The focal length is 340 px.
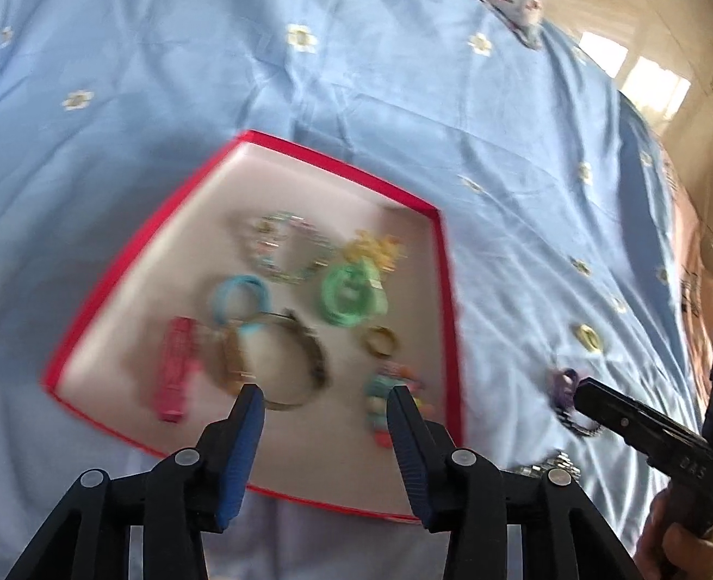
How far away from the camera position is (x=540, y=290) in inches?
13.81

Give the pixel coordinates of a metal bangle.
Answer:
[297, 364]

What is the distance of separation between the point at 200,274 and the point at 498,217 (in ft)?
1.24

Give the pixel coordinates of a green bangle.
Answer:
(349,290)

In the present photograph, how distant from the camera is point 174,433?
13.0cm

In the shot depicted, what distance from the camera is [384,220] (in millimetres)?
319

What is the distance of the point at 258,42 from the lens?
0.35m

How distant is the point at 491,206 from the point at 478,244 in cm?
11.4

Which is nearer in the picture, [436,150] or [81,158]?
[81,158]

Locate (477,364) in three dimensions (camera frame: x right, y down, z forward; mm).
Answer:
(94, 56, 242)

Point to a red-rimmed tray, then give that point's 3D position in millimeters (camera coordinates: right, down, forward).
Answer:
(441, 255), at (75, -31, 287)

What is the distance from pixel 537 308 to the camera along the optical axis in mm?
328

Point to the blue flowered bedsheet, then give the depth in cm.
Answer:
(122, 86), 31.4 cm

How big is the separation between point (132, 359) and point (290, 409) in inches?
3.49

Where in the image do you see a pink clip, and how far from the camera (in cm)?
(175, 367), 14.5 cm

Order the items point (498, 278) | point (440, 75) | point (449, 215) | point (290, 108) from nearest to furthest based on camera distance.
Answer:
1. point (498, 278)
2. point (449, 215)
3. point (290, 108)
4. point (440, 75)

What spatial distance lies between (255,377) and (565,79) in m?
0.76

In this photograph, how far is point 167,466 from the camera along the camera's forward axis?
63mm

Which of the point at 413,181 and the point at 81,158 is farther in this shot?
the point at 413,181

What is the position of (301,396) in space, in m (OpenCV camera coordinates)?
(-0.029, 0.057, 0.171)

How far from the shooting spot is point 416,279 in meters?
0.28

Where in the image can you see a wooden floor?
[667,22]

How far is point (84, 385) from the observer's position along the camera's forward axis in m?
0.12
